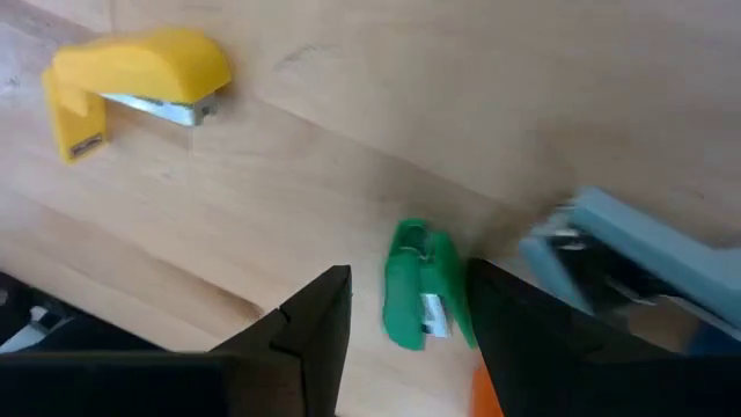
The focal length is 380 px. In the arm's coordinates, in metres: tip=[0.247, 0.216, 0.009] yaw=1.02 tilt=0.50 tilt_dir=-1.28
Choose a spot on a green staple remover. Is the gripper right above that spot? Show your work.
Green staple remover: pixel (419, 299)
Going straight down, the gripper lands at: (407, 275)
Offset right in the picture ≈ 0.004 m
Offset up in the picture ≈ 0.000 m
Picture right, in the arm's axes = (cos(yaw), sin(yaw)) = (cos(1.02), sin(1.02)) = (0.523, 0.852)
Picture up, in the arm's axes = (-sin(yaw), cos(yaw)) = (-0.852, 0.523)
Move = offset right × picture right + offset up × picture up = 0.004 × (0.523, 0.852) + 0.000 × (-0.852, 0.523) = (0.002, 0.003) m
Goal = tip + move = (0.247, 0.216) + (0.002, 0.003) = (0.249, 0.219) m
Distance to move = √(0.002² + 0.003²) = 0.004 m
Lined up (within 0.02 m)? 0.004 < 0.02, so yes
